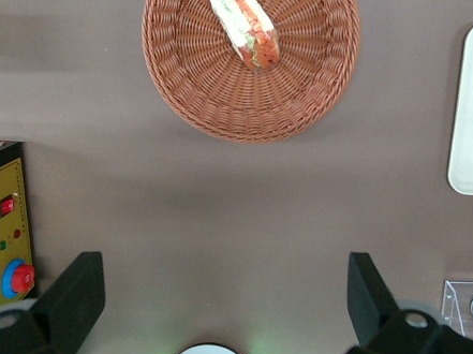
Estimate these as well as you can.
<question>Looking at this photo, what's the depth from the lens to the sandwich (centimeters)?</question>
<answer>49.6 cm, roughly.</answer>
